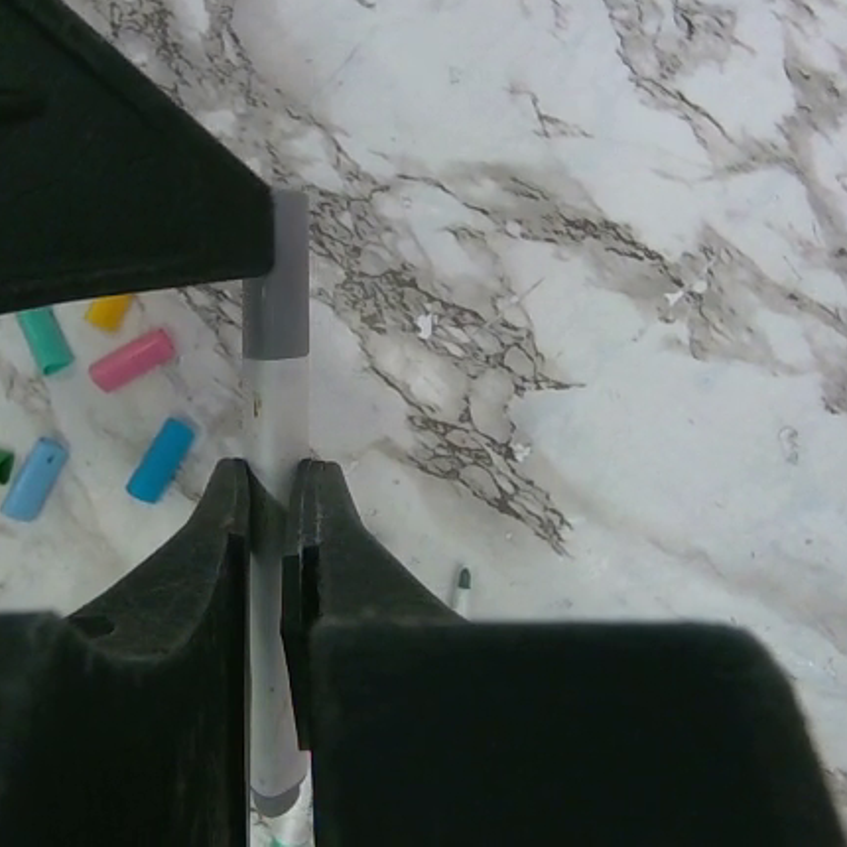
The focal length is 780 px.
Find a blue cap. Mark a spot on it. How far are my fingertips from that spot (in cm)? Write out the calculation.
Where the fingertips would meet: pixel (281, 473), depth ≈ 14.9 cm
Blue cap: pixel (176, 438), depth ≈ 28.1 cm
Ahead = object depth − fingertip depth = 28.1 − 14.9 = 13.2 cm
Right of the fingertips ≈ -4.4 cm
Down from the fingertips ≈ 0.4 cm
Distance = √(ahead² + right² + down²) = √(13.2² + (-4.4)² + 0.4²) = 13.9 cm
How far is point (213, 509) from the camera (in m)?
0.114
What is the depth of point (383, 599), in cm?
8.2
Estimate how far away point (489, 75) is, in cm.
28.5
